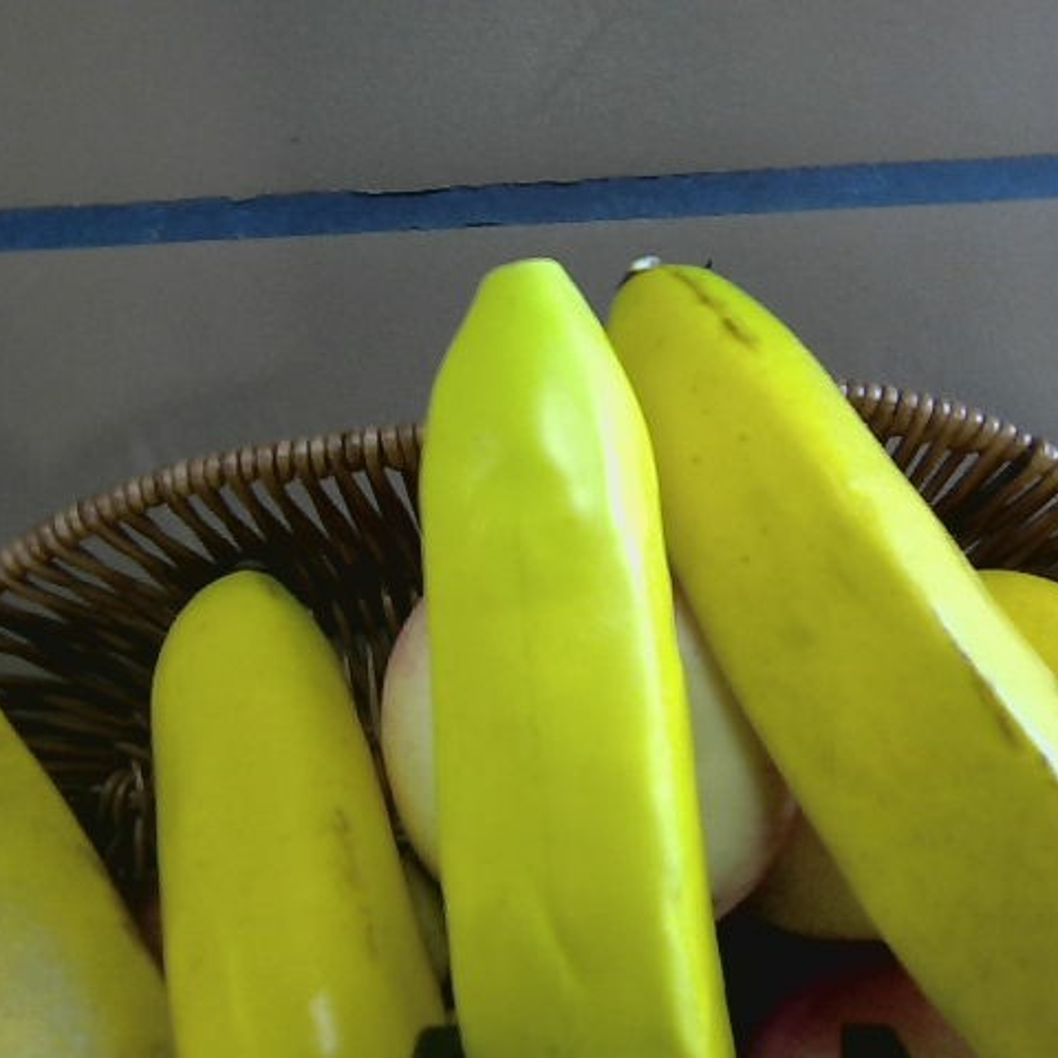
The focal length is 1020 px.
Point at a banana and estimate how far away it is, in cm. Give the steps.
Location: (988, 832)
Edge pixels: (787, 776), (1006, 617)
Span in the image = sqrt((1006 - 787)^2 + (776 - 617)^2) = 271 px
Real span ≈ 3.9 cm
Distance from the camera = focal length * real span / span in the image = 1020 * 3.9 / 271 = 14.7 cm
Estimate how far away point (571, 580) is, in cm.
13.1
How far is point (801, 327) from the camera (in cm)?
24.0
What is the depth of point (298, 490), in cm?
20.7
